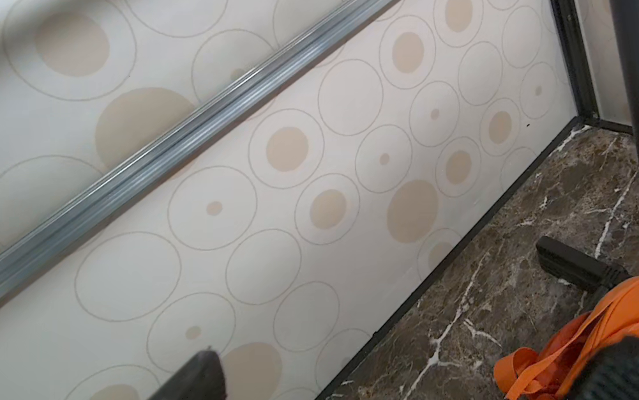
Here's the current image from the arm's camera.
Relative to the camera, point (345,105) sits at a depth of 60.7 centimetres.
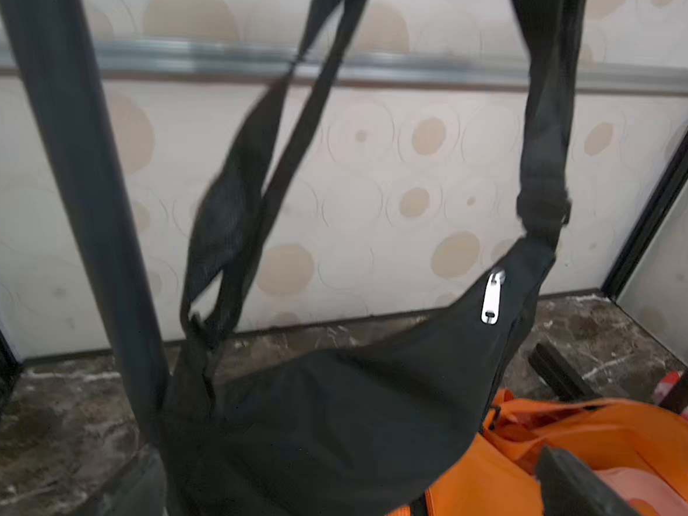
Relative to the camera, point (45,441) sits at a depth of 51.2 centimetres.
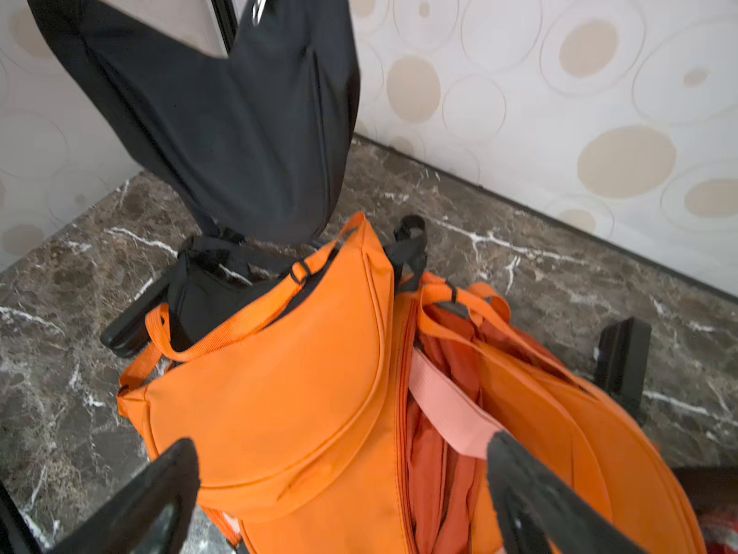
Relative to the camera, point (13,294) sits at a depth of 43.2 centimetres.
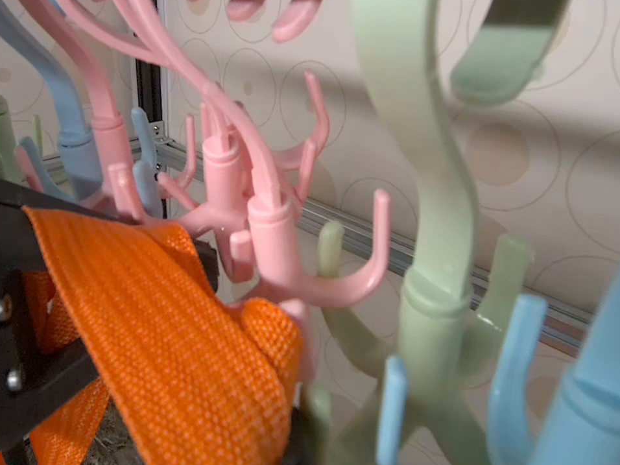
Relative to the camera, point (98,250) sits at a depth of 10.6 centimetres.
